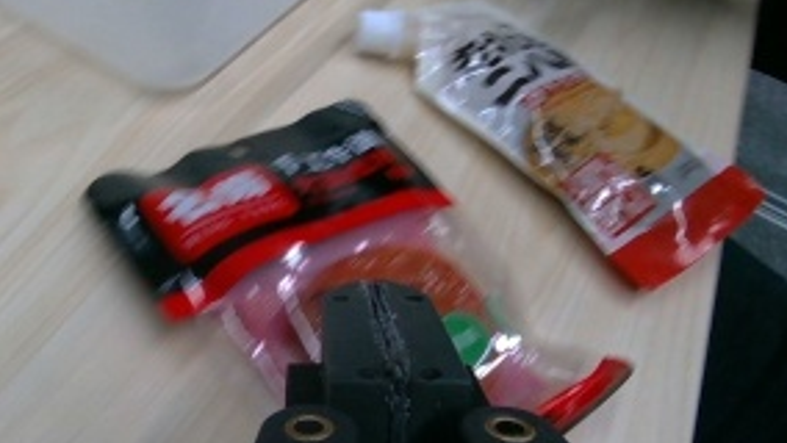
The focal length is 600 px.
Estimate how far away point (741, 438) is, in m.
0.275
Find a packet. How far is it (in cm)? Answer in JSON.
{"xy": [658, 203], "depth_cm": 22.5}
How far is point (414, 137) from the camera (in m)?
0.245
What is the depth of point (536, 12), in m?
0.310
